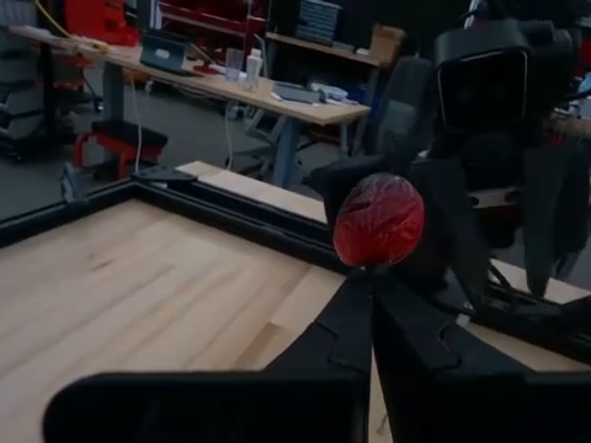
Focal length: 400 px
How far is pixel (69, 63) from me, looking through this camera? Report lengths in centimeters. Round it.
About 273 centimeters.

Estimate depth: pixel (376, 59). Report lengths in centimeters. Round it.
About 355 centimeters.

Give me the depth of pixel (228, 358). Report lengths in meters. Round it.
About 0.31 meters.

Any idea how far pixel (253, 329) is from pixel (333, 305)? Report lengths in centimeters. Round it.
About 28 centimeters.

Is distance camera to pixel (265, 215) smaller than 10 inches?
No.

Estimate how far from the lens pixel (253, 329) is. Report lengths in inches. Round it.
About 14 inches.

